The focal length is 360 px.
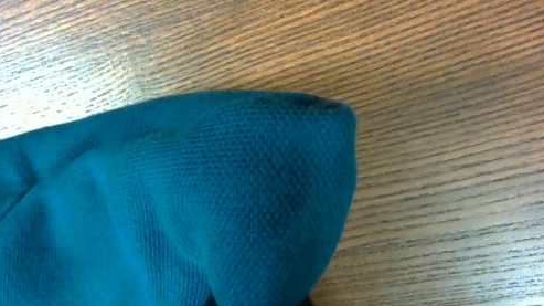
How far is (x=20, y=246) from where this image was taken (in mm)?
148

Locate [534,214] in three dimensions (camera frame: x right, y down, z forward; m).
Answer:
(0.094, 0.022, 0.128)

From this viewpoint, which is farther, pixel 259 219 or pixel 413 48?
pixel 413 48

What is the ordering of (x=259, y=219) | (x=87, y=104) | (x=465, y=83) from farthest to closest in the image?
1. (x=87, y=104)
2. (x=465, y=83)
3. (x=259, y=219)

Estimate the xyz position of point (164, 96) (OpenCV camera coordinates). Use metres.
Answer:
(-0.042, -0.022, 0.142)

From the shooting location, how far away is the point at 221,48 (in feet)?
0.444

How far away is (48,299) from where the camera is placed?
0.497 ft

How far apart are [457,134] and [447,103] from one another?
1.2 centimetres

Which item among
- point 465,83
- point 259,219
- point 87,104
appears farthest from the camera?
point 87,104

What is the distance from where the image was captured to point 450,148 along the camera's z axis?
129 millimetres

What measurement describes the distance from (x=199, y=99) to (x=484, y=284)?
129 millimetres

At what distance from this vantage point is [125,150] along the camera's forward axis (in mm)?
123

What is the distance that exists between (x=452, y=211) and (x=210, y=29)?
0.113 metres

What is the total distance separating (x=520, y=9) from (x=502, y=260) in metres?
0.088

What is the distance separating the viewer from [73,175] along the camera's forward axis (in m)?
0.140

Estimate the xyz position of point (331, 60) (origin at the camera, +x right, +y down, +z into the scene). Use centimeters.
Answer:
(2.1, -3.3, 13.0)

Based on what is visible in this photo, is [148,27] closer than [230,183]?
No

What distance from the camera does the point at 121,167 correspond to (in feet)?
0.403

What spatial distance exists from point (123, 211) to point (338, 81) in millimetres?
91

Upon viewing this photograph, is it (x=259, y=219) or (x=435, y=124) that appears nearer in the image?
(x=259, y=219)

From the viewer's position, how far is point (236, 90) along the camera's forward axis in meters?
0.137

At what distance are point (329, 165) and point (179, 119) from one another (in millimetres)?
72

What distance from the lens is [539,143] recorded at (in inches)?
4.89
